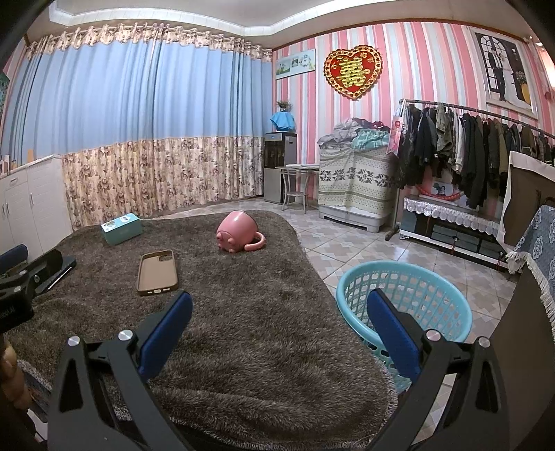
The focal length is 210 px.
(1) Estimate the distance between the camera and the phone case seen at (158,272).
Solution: About 35 cm.
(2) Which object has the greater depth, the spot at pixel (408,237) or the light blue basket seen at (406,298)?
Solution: The spot at pixel (408,237).
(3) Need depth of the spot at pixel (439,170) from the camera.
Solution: About 157 cm.
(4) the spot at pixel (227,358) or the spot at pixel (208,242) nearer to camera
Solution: The spot at pixel (227,358).
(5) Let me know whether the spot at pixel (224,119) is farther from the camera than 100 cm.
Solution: Yes.
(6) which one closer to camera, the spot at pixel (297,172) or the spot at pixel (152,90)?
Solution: The spot at pixel (152,90).
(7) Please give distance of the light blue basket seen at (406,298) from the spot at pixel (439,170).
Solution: About 187 cm.
